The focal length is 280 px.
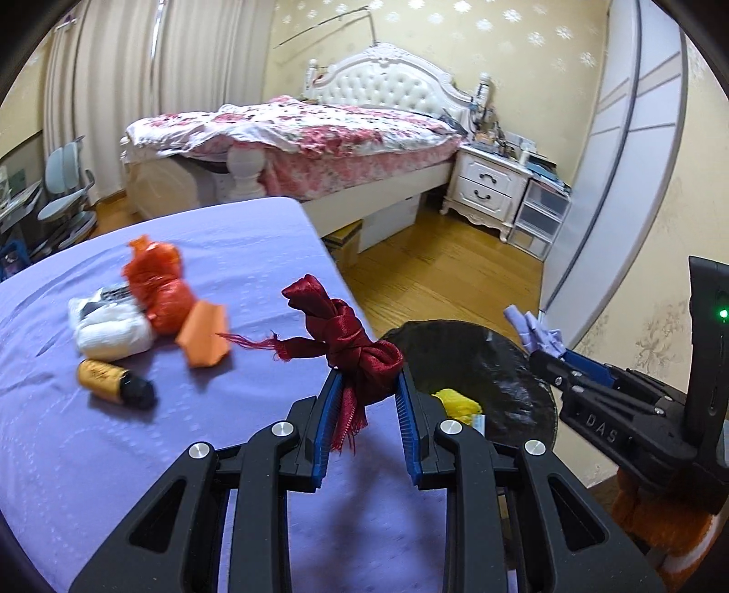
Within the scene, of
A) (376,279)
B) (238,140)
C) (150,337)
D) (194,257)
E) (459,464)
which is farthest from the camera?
(376,279)

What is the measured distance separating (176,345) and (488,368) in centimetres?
40.8

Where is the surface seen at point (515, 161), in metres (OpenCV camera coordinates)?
(1.065, -1.039, 1.600)

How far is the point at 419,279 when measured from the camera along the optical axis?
1297 millimetres

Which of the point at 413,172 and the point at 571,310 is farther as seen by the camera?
the point at 413,172

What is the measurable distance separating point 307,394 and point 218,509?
4.26 inches

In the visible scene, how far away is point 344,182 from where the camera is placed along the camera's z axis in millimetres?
912

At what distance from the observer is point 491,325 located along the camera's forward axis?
1.128m

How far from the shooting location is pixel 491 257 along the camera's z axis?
159.3cm

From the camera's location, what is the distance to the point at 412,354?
0.389 meters

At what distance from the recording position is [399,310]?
1121 millimetres

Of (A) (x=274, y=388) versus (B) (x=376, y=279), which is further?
(B) (x=376, y=279)

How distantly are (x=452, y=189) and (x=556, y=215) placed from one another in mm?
771

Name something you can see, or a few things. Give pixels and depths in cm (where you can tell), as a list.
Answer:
- orange net bag (160,283)
- orange wrapper (205,333): 16.5 cm
- purple tablecloth (114,456)
- black-lined trash bin (501,361): 39.4 cm
- knotted dark red ribbon (351,333): 11.6 cm
- black cap (139,392): 12.1 cm

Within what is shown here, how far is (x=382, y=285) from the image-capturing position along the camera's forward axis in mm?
1222

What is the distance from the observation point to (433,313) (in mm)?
1137

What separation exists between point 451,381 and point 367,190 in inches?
35.07

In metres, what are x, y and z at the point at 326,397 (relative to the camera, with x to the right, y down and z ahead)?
(-0.014, 0.032, 0.094)
